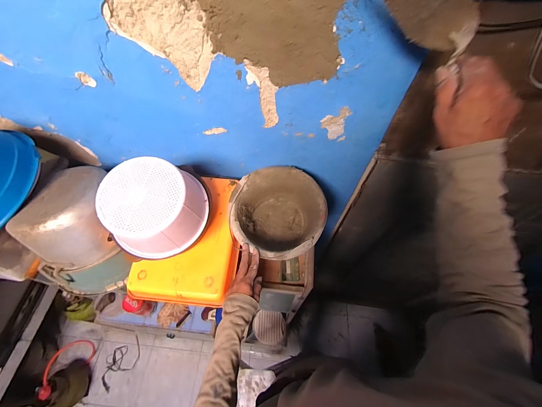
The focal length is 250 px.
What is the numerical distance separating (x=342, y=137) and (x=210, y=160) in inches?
14.95

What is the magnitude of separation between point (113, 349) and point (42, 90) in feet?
7.254

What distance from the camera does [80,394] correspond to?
1846 millimetres

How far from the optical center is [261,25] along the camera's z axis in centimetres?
41.6

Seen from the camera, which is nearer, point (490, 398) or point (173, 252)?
point (490, 398)

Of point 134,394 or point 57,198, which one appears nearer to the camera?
point 57,198

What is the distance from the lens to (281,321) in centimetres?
137.4

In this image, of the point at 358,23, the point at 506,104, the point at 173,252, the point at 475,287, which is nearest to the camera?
the point at 506,104

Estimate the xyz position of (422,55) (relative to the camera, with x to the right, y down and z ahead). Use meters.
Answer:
(0.260, -0.254, 0.422)

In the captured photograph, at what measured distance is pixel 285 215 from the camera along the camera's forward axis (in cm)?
76.6

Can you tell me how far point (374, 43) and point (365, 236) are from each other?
2.749ft

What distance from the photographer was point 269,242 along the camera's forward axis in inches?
27.55

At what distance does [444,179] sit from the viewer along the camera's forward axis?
1.100 feet

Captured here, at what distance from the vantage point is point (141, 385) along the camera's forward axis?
1.945 m

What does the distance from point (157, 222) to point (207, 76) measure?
1.021 feet

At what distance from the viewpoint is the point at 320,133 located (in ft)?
1.981

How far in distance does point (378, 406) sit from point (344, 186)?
0.582 m

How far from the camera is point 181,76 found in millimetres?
512

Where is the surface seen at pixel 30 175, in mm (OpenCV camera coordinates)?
(-551, -64, 562)

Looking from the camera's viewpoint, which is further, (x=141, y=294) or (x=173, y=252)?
(x=141, y=294)

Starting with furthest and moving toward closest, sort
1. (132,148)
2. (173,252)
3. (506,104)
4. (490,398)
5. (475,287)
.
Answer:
1. (132,148)
2. (173,252)
3. (475,287)
4. (506,104)
5. (490,398)

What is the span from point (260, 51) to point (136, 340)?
2435mm

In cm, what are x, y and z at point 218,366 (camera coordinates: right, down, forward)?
(-9.7, 30.0, 45.1)
